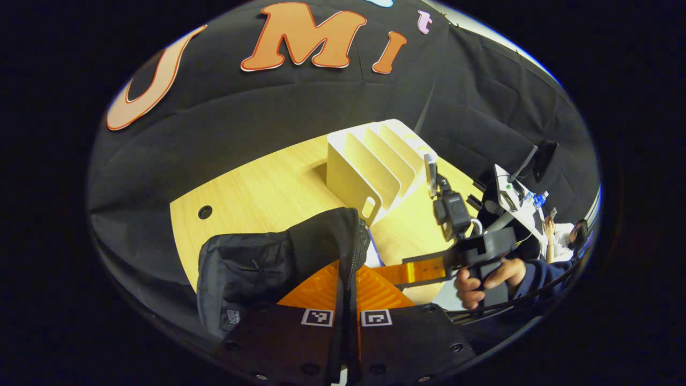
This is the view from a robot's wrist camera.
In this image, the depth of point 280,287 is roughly 29 centimetres.
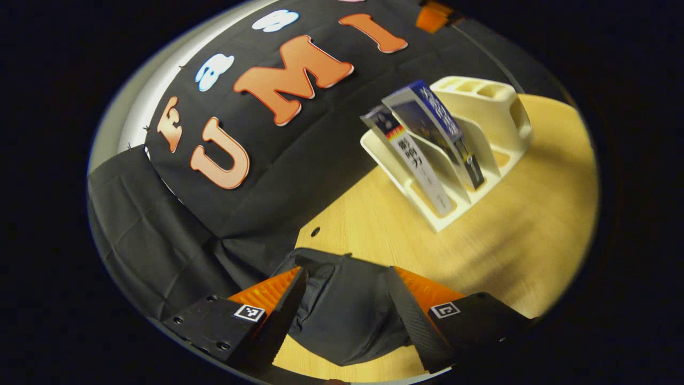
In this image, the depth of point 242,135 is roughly 58 centimetres.
